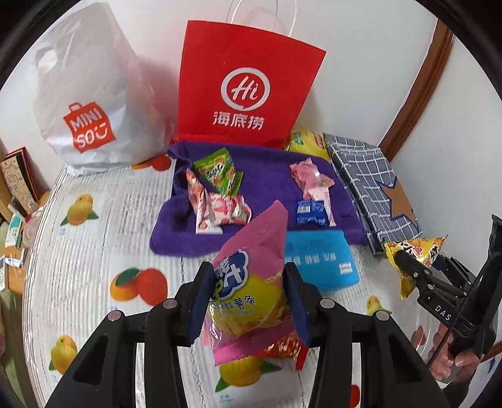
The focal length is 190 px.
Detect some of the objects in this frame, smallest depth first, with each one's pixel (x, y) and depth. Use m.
- red snack packet: [290, 346]; 0.192 m
- small blue packet: [324, 259]; 0.229 m
- red paper bag: [240, 84]; 0.268 m
- pink candy packet: [212, 210]; 0.278 m
- green snack packet: [218, 168]; 0.293 m
- small blue packet: [307, 211]; 0.327 m
- pink candy packet: [306, 174]; 0.356 m
- purple towel: [267, 178]; 0.376 m
- dark plaid notebook: [378, 194]; 0.429 m

